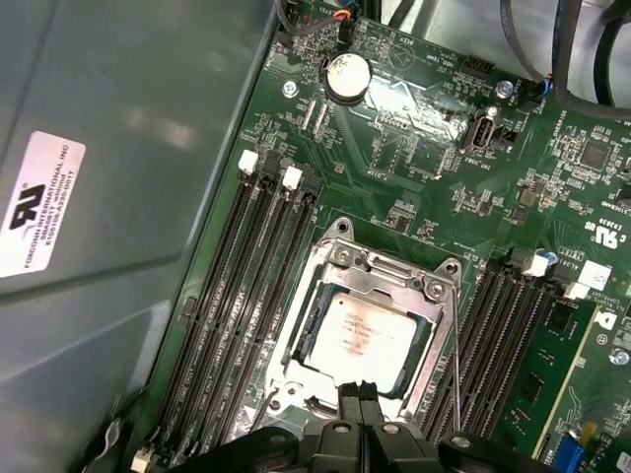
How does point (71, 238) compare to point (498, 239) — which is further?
point (498, 239)

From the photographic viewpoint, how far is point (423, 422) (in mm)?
191

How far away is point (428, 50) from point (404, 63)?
0.50 inches

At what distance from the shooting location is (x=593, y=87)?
0.630 ft

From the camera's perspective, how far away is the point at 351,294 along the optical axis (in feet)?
0.600

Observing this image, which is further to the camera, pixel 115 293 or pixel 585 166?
pixel 585 166

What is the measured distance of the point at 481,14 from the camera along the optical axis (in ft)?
0.637

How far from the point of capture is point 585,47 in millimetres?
192

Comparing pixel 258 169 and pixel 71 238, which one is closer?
pixel 71 238

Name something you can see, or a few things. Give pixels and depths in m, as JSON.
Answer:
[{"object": "thin lever", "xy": [455, 370], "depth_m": 0.187}, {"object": "cpu", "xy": [360, 341], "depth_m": 0.183}, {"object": "cover", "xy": [387, 280], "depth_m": 0.183}]

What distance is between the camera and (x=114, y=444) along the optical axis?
0.184m

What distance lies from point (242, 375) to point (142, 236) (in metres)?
0.093

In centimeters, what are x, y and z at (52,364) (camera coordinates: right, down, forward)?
(-7.2, 3.3, 10.7)

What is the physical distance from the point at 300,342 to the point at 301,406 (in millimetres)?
32

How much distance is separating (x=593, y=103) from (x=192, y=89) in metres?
0.173

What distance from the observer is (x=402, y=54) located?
0.183m

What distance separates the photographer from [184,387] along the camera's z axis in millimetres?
193

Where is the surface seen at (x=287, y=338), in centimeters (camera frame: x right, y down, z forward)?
(-1.3, 4.6, 18.9)
